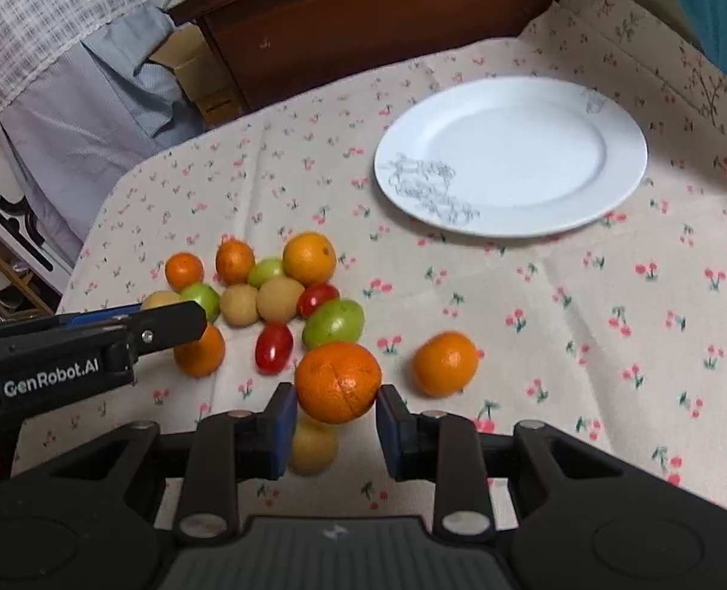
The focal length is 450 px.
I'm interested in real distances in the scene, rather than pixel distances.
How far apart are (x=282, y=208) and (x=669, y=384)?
11.66 inches

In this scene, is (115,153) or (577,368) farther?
(115,153)

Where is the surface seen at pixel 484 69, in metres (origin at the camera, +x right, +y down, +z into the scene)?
(0.127, -0.230, 0.407)

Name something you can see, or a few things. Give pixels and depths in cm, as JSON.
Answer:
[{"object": "kiwi", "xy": [313, 446], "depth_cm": 19.1}, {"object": "white plate", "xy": [510, 156], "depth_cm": 30.5}]

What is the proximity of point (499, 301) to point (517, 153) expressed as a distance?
5.32 inches

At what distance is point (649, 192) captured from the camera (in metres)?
0.244

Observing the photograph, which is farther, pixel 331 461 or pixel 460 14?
pixel 460 14

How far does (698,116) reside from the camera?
0.233m

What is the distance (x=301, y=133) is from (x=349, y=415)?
34.6cm

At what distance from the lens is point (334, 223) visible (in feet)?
1.048

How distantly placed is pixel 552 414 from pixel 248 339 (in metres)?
0.181

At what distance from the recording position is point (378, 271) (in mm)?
277

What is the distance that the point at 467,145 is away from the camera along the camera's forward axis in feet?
1.071

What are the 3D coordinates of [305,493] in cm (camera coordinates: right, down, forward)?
(-2.7, 9.4, 19.7)

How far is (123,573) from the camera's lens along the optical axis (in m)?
0.042

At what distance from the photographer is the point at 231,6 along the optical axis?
43.5 cm

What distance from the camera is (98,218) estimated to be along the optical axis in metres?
0.462

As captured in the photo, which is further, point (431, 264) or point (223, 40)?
point (223, 40)
